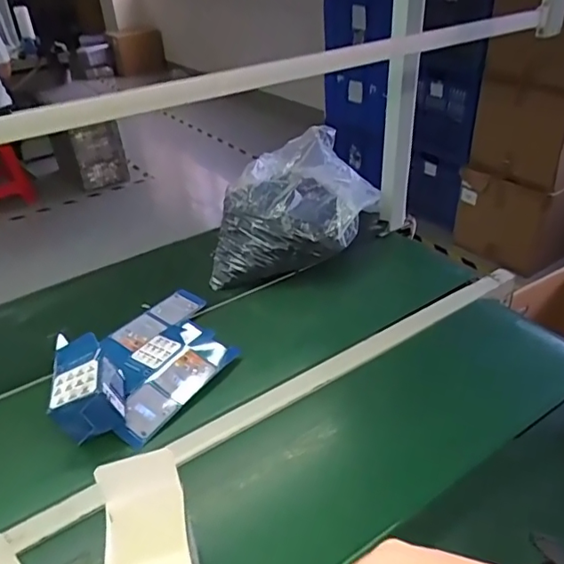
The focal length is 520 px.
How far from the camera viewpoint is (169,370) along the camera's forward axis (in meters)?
0.840

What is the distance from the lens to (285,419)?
32.44 inches

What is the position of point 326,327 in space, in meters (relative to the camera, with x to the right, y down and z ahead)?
(0.090, 0.094, 1.072)

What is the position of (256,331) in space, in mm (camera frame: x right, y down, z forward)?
(-49, 95, 1003)

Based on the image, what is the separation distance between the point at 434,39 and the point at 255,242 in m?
0.491

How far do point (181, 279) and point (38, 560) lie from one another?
1.764 feet

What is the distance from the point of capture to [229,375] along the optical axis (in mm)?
865

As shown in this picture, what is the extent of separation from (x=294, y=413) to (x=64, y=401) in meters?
0.341

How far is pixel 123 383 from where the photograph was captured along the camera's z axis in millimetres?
811

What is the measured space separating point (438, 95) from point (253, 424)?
1772 mm

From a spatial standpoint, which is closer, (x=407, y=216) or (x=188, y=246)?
(x=188, y=246)

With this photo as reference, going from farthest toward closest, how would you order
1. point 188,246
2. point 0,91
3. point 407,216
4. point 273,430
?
point 0,91 > point 407,216 > point 188,246 > point 273,430

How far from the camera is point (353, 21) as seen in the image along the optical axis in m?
2.166

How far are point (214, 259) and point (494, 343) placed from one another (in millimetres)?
564

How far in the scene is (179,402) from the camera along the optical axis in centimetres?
80.8

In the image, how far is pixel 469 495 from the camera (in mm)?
657

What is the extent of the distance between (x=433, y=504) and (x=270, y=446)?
25.4 centimetres

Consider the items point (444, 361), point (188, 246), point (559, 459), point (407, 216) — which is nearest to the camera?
point (559, 459)

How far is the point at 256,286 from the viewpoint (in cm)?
103.3

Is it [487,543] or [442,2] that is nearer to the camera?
[487,543]

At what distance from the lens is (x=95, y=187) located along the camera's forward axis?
8.746ft

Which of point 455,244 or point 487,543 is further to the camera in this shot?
point 455,244

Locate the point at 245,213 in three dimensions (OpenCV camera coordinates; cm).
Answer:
(-7.3, -13.7, 104.0)
